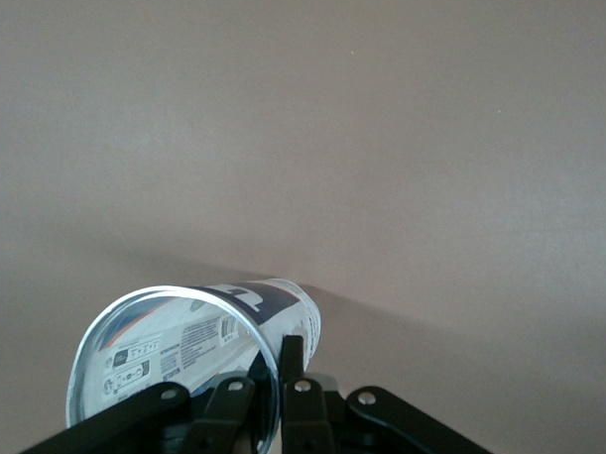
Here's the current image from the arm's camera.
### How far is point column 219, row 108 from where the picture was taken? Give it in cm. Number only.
35.1

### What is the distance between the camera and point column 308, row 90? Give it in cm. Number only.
33.9

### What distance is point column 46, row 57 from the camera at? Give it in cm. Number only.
37.7

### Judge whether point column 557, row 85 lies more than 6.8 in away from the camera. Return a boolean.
true

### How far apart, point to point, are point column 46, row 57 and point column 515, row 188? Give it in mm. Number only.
453

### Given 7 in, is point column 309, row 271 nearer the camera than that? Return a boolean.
false

